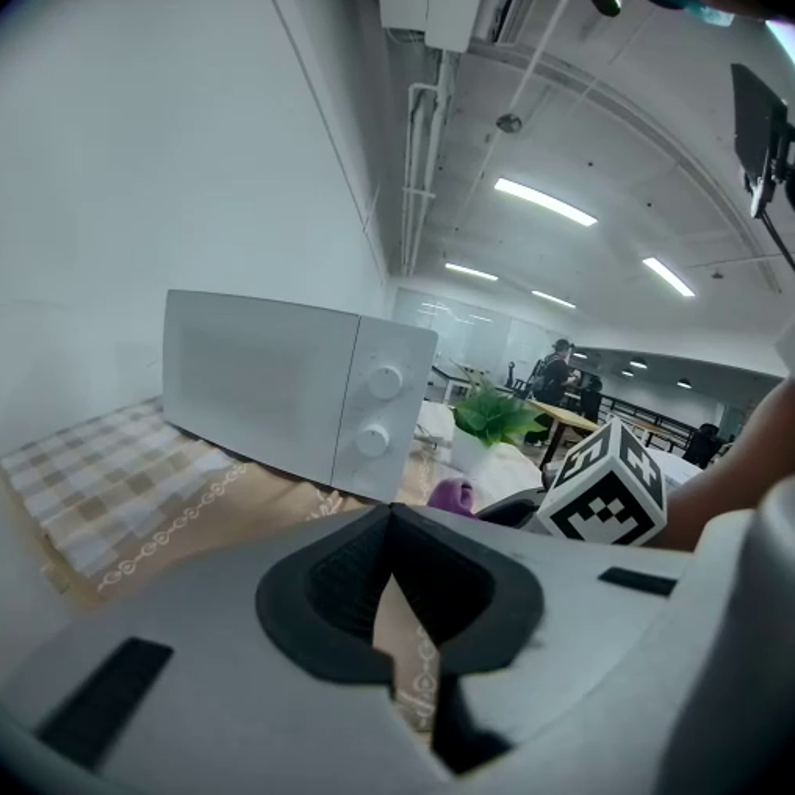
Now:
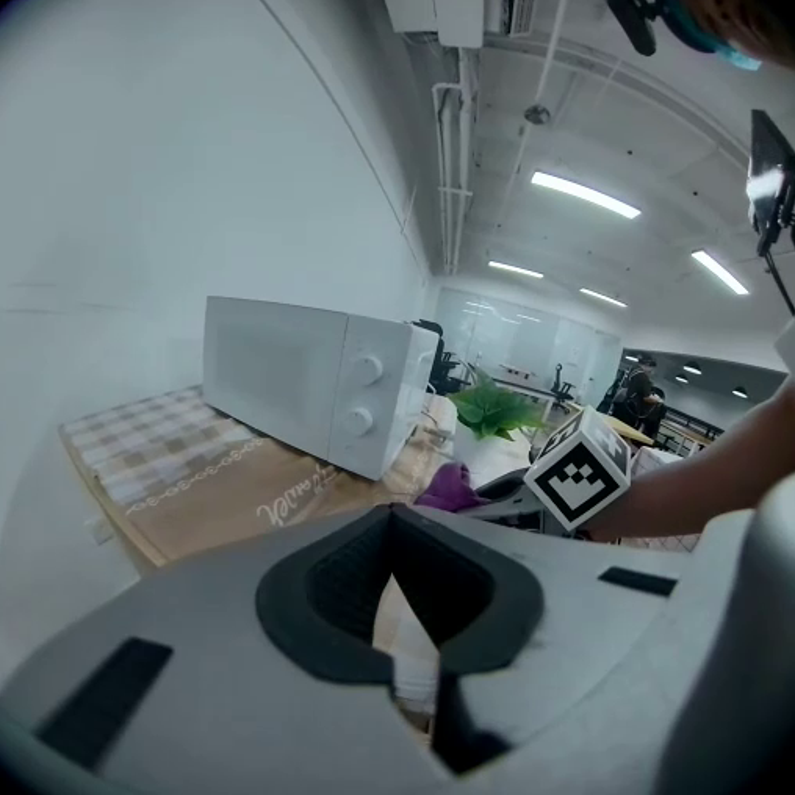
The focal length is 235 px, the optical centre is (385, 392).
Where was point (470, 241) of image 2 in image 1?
[428, 243]
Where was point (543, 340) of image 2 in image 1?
[496, 339]
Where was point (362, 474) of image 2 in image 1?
[372, 498]
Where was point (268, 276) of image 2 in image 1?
[230, 270]
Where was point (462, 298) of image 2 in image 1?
[418, 298]
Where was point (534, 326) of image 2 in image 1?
[488, 326]
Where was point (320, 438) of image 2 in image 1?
[321, 461]
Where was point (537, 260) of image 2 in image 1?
[492, 263]
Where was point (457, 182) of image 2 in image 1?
[422, 183]
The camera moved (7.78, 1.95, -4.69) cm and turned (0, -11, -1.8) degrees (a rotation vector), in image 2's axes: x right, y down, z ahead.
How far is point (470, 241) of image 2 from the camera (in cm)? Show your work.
Match in image 1: (428, 243)
Lens distortion: too large to triangulate
Estimated depth ≈ 439.3 cm
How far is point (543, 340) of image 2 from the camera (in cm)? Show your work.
Match in image 1: (496, 339)
Lens distortion: too large to triangulate
Estimated depth ≈ 460.9 cm
